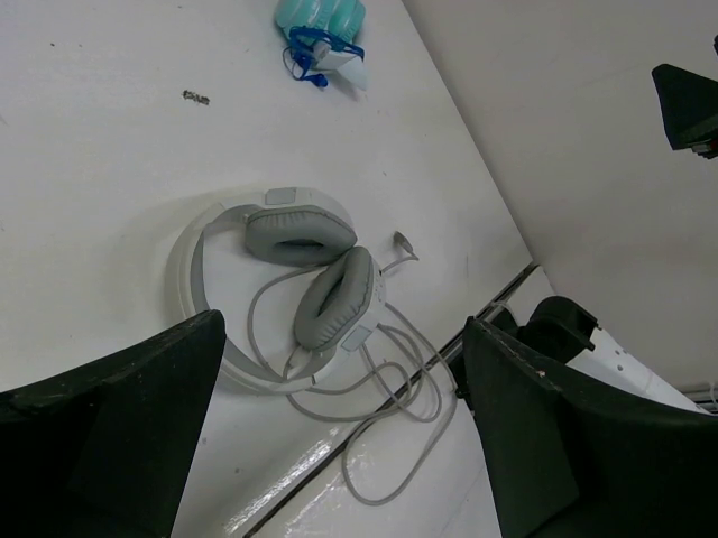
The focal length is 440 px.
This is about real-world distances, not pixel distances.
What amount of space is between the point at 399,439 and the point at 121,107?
1.423 ft

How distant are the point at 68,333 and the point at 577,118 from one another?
782 mm

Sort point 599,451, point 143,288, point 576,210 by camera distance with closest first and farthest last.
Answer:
1. point 599,451
2. point 143,288
3. point 576,210

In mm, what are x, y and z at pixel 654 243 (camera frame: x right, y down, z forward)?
(492, -49, 727)

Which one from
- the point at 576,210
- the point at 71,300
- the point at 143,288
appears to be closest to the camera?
the point at 71,300

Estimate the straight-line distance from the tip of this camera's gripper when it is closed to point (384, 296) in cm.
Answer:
27.1

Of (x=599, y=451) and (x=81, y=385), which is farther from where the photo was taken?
(x=81, y=385)

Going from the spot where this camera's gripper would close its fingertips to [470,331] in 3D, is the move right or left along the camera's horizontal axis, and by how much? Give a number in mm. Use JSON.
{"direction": "right", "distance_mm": 40}

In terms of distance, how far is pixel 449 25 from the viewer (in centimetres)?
82.5

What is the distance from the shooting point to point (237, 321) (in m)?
0.41

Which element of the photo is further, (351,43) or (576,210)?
(576,210)

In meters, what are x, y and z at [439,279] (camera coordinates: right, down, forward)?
(0.115, 0.010, 0.634)

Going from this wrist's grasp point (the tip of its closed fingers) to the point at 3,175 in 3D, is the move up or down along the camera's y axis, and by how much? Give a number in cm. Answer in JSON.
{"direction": "up", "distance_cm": 8.8}

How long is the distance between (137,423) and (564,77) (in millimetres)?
832

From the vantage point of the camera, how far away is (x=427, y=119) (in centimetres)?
76.5

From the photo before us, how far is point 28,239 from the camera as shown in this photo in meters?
0.32

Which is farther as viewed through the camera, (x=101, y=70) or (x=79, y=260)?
(x=101, y=70)

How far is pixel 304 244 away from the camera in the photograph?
0.44 m

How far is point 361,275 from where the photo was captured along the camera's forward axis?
409 mm

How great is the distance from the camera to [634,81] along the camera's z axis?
67.1cm

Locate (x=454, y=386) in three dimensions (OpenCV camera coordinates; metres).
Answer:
(0.125, 0.148, 0.574)

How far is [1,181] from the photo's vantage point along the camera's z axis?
31.7 centimetres

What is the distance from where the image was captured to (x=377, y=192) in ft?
1.99

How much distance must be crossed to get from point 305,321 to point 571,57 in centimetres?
64.1

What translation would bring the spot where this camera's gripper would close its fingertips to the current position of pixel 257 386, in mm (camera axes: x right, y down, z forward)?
(-71, 69, 183)

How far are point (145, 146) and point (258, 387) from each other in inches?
9.63

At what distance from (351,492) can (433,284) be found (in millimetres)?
302
